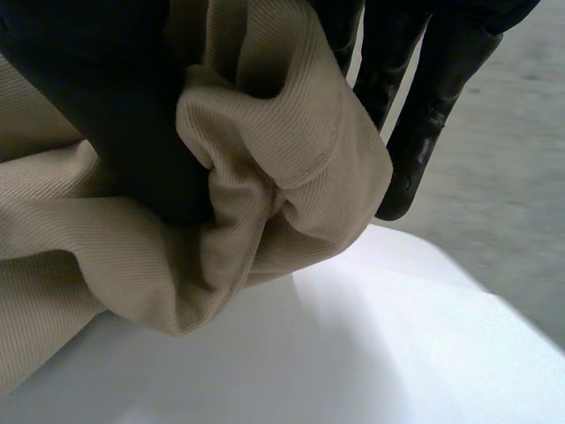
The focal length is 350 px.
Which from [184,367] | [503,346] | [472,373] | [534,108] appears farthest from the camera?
[534,108]

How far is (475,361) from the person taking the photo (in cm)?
21.3

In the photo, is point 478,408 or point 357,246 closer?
point 478,408

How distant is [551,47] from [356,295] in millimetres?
429

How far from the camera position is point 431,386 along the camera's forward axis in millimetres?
180

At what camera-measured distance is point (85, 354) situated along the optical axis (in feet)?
0.47

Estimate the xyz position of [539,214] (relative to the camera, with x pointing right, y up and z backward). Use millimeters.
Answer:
(374, -7, -495)

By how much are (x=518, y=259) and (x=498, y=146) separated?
17.7cm

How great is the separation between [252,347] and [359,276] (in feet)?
0.49

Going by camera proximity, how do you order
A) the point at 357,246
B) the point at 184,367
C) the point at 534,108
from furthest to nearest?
the point at 534,108 > the point at 357,246 > the point at 184,367

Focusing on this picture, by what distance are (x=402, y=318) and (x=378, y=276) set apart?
68mm

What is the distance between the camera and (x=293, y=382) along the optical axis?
0.16 meters

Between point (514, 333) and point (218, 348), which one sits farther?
point (514, 333)

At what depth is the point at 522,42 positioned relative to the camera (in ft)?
1.43

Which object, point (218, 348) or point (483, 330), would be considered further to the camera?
point (483, 330)

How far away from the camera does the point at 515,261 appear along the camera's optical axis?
51.6 centimetres

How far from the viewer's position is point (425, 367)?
0.19 meters

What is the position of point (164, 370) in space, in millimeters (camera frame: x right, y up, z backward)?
(-49, -69, -148)

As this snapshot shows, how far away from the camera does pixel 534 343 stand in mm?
255

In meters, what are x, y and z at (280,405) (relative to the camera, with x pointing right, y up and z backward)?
(0.000, -0.082, -0.146)

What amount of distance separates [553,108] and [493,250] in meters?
0.21

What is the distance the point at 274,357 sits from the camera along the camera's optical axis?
0.567ft

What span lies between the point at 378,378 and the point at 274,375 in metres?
0.06
